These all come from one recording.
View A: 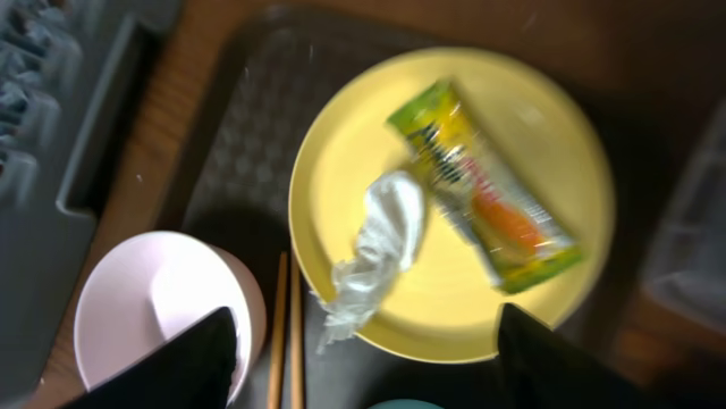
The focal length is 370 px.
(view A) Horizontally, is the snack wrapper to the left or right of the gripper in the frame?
Right.
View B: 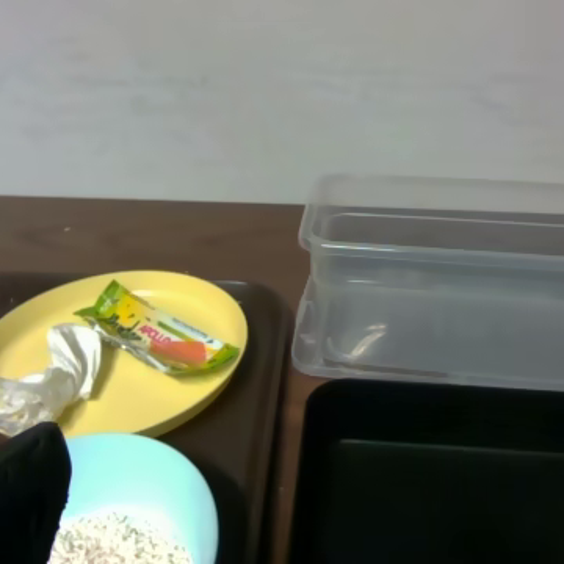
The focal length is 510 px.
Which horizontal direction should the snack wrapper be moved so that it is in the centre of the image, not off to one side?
Right.
